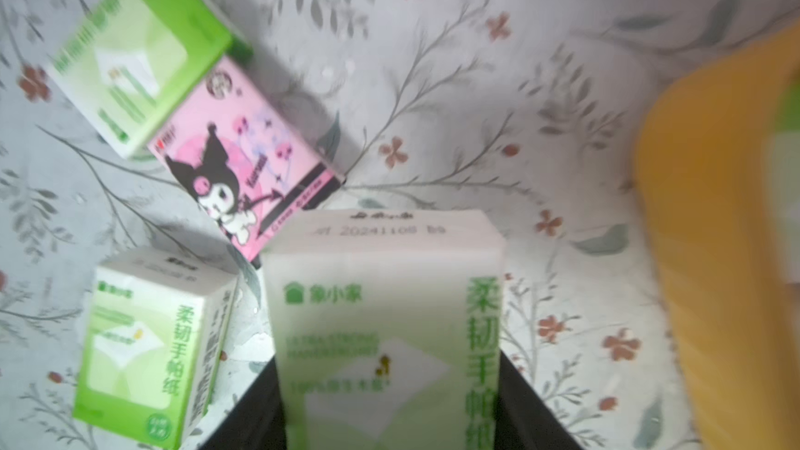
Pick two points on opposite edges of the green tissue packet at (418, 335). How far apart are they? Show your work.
Actual span ≈ 4.8 cm
Opposite edges: (272, 335), (499, 335)
Span in pixels = 499 − 272 = 227 px
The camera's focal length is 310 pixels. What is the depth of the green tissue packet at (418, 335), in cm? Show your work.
Depth = focal length × actual span ÷ span in pixels = 310 × 4.8 ÷ 227 = 6.6 cm
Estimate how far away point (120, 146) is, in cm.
13.7
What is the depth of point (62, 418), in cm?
17.6
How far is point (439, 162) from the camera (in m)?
0.157
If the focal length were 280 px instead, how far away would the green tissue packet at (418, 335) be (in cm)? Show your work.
Depth = focal length × actual span ÷ span in pixels = 280 × 4.8 ÷ 227 = 5.9 cm
